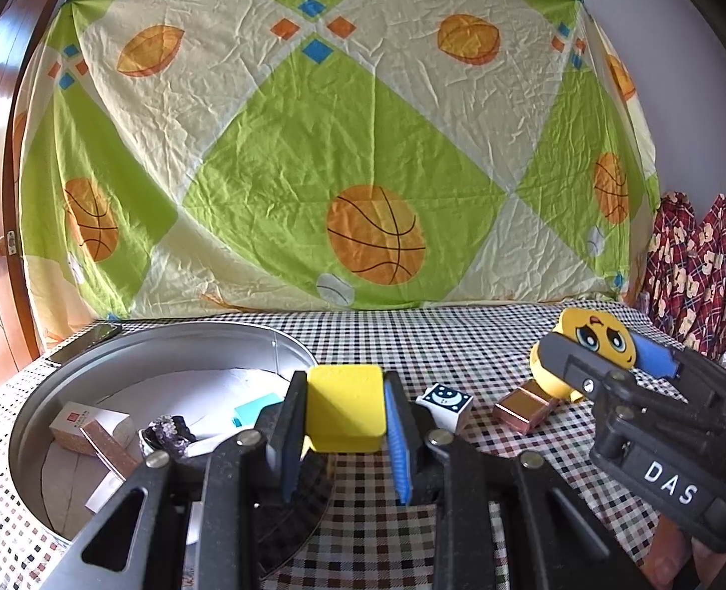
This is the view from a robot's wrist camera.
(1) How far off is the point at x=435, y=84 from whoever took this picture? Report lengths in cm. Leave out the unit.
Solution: 40
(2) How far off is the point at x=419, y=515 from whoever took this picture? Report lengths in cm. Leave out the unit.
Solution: 16
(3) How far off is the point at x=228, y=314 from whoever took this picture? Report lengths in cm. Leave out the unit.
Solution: 49
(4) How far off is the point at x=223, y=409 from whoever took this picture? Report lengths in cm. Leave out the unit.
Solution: 25
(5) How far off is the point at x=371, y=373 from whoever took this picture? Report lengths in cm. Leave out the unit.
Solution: 11
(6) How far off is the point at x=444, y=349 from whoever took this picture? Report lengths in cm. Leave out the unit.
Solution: 39
